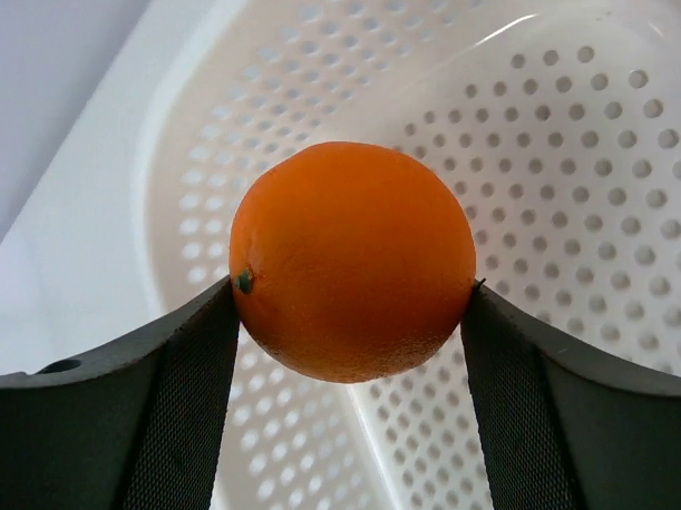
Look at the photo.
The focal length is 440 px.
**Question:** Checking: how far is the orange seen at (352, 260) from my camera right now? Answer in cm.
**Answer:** Approximately 11.8 centimetres.

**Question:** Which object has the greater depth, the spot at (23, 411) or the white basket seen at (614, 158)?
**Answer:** The white basket seen at (614, 158).

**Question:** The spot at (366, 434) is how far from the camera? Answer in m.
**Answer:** Approximately 0.241 metres.

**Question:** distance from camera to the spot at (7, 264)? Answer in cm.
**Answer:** Approximately 58.1 centimetres.

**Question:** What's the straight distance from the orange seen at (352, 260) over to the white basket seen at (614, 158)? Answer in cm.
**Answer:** Approximately 12.8 centimetres.

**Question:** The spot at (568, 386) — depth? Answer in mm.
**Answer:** Approximately 78 millimetres.

